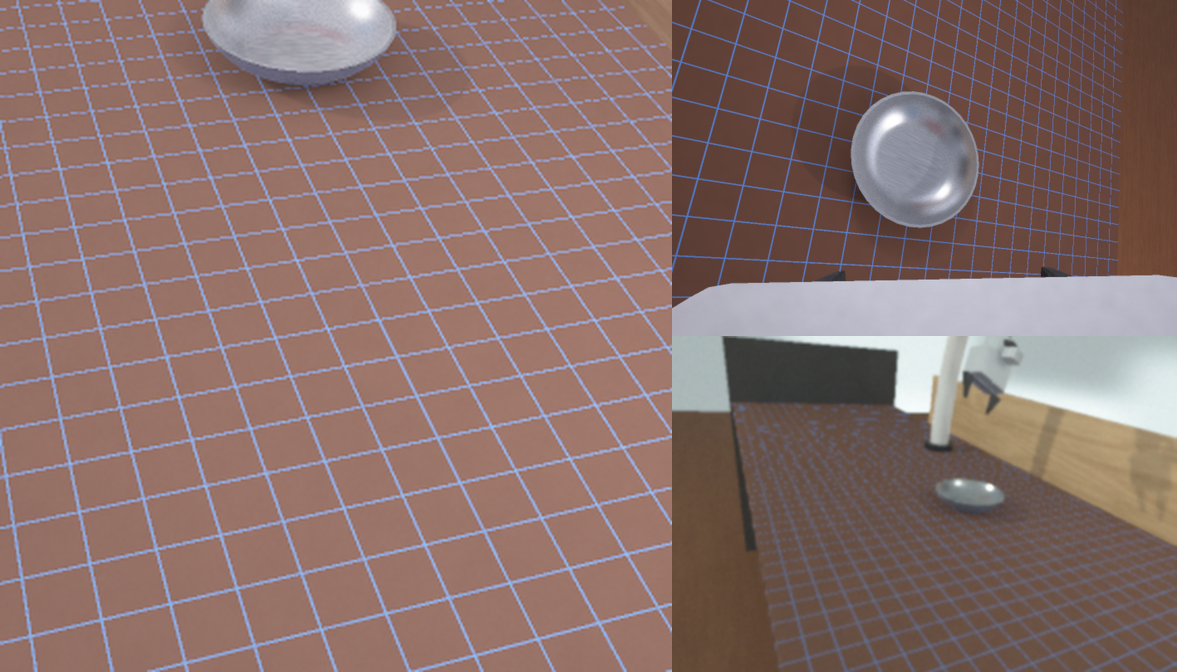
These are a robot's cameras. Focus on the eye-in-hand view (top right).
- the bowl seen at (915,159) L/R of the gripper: left
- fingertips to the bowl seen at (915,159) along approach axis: 205 mm
